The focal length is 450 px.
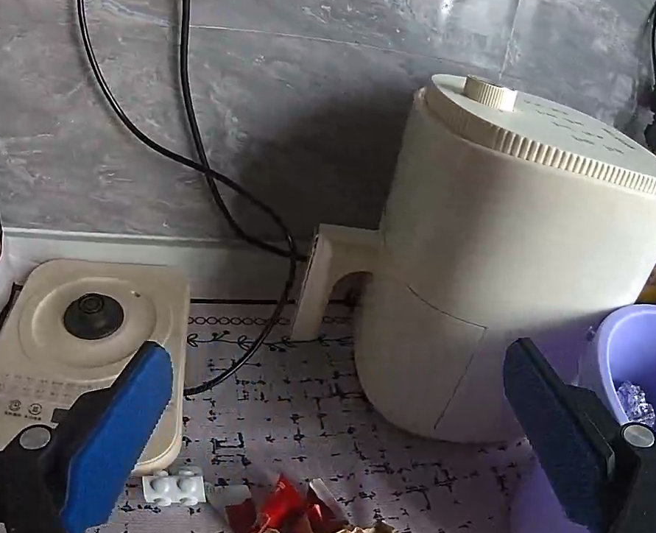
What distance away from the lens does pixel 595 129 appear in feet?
1.007

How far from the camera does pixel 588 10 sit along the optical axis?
1.236ft

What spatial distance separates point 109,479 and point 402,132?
1.337 feet

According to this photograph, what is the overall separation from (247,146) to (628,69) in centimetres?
46.1

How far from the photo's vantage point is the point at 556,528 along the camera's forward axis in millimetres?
226

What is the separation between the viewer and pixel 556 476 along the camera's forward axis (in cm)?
8.3

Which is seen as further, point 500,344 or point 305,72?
point 305,72

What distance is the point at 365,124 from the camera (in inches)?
16.37

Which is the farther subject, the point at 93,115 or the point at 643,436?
the point at 93,115

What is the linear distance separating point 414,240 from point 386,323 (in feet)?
0.243

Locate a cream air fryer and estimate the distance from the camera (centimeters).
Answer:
(513,259), 25.0 centimeters

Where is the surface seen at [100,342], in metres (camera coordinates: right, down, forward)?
(-0.190, 0.068, 0.344)

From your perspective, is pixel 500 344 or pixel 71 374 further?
pixel 71 374

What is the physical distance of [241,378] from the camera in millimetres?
384

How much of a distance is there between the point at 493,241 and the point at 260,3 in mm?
269

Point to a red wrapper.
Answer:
(285, 509)

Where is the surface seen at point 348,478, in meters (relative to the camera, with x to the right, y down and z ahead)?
(0.015, 0.162, 0.318)

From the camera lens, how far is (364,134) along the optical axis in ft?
1.382

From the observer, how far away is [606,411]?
3.22 inches
